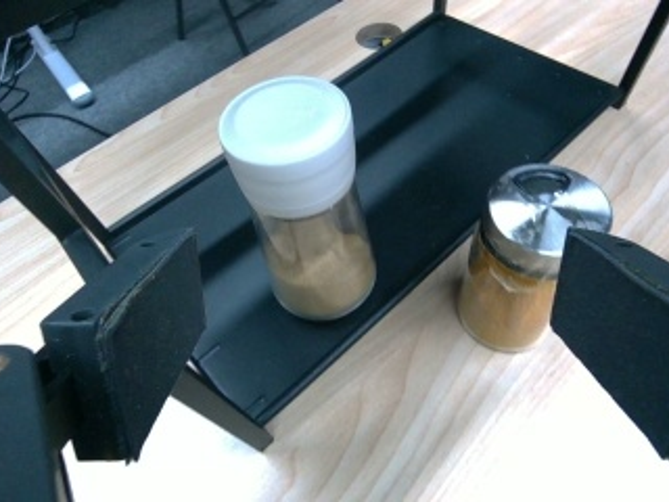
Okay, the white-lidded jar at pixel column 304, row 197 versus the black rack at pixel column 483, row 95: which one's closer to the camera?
white-lidded jar
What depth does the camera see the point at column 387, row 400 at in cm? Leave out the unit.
26.4
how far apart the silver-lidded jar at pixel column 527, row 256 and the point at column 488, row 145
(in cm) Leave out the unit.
18.6
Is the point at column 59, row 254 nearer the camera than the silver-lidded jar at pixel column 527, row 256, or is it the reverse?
silver-lidded jar at pixel column 527, row 256
